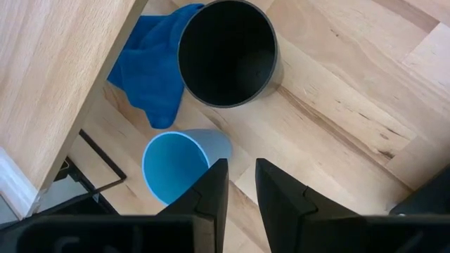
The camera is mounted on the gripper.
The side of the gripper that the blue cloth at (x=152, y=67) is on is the left.
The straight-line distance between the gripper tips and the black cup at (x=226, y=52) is 158 millimetres.
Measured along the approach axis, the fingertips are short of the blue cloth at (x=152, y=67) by 221 millimetres.
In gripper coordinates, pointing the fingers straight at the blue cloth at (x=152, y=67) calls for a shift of 108 millimetres left and 24 millimetres up.
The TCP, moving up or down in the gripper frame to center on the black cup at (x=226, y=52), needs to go 46 millimetres up.
